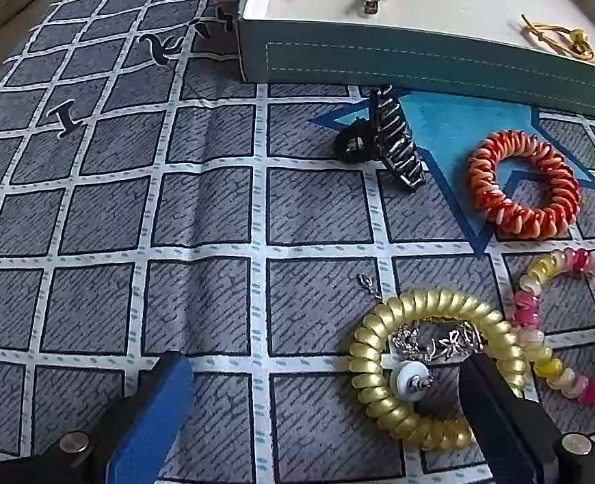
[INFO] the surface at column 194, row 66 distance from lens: 7.9 inches.
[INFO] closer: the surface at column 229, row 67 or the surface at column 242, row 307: The surface at column 242, row 307.
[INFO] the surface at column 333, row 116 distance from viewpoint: 7.1 inches.
